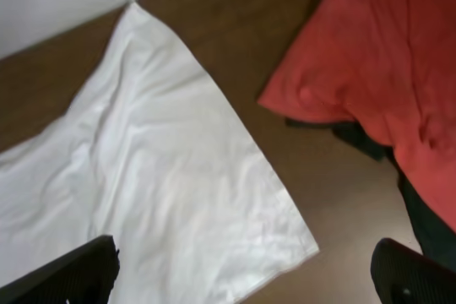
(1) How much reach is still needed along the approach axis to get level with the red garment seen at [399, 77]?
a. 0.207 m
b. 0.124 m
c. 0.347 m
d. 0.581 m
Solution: c. 0.347 m
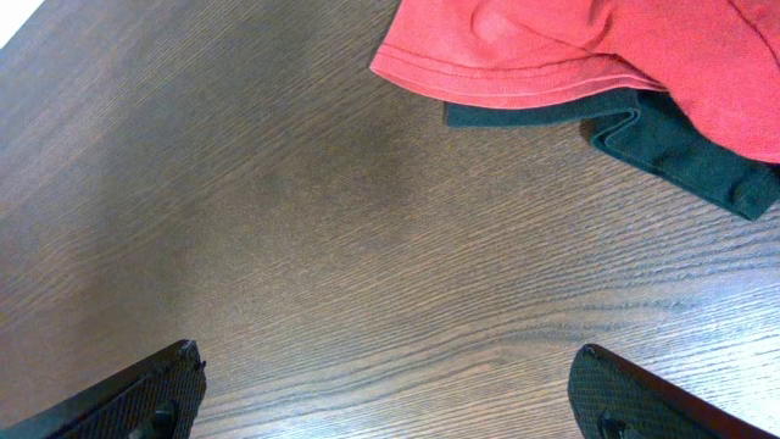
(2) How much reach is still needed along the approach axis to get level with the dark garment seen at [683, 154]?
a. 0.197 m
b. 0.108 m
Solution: b. 0.108 m
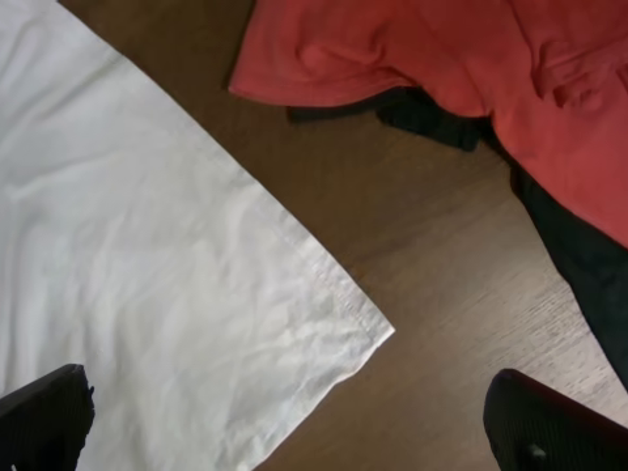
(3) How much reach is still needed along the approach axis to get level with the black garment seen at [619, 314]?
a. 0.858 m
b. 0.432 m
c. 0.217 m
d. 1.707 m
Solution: c. 0.217 m
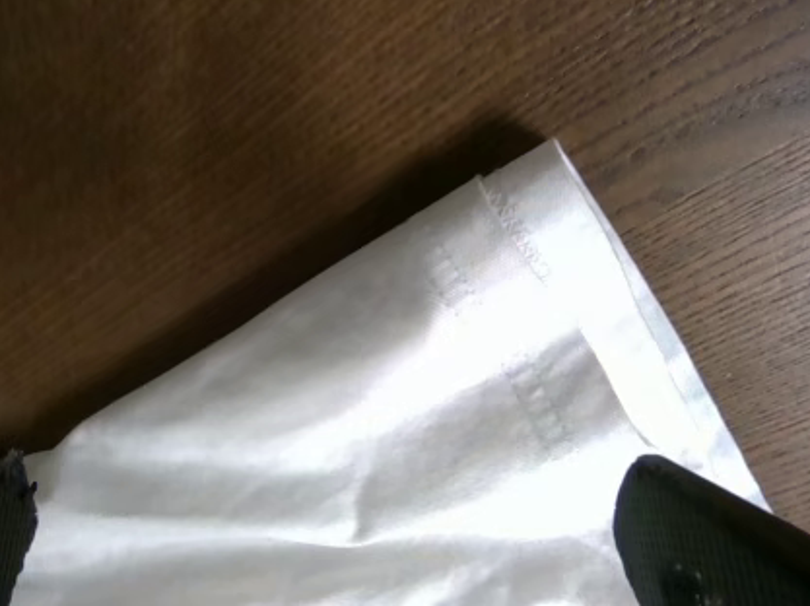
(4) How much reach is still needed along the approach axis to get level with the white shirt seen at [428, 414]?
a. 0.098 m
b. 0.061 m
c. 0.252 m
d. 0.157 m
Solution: b. 0.061 m
